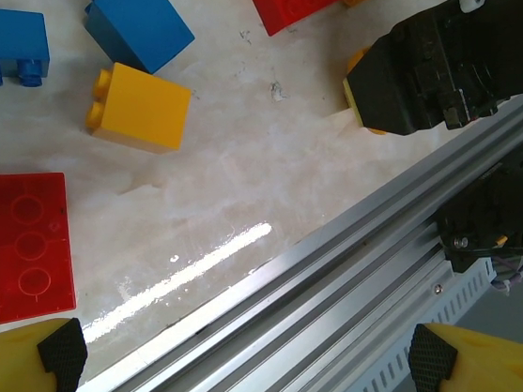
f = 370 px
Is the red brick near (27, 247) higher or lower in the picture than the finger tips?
higher

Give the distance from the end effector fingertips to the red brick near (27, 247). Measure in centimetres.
11.8 cm

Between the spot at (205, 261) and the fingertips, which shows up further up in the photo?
the spot at (205, 261)

